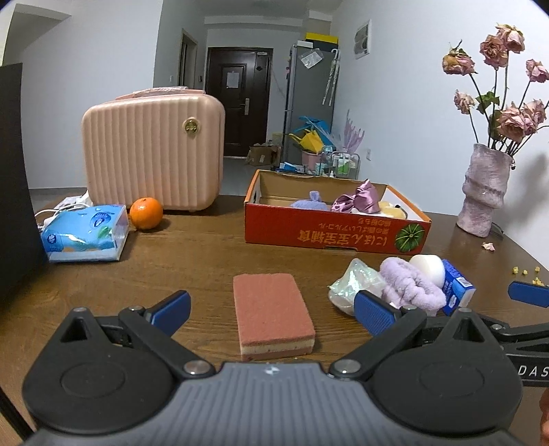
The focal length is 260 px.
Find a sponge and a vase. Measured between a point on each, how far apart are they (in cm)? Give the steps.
Sponge: pixel (271, 317), depth: about 23.6 cm
Vase: pixel (484, 192), depth: about 48.4 cm
Offset in the image plane: about 56.7 cm
Depth offset = 48.4 - 23.6 = 24.8 cm
Straight-line distance = sqrt(offset in the image plane^2 + depth offset^2) = sqrt(56.7^2 + 24.8^2) = 61.9 cm
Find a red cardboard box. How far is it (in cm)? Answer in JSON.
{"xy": [329, 237], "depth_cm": 41.1}
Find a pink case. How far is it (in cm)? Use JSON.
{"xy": [151, 158], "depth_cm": 43.7}
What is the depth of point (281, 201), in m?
0.61
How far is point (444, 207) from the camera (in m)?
0.96
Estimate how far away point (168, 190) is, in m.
0.47
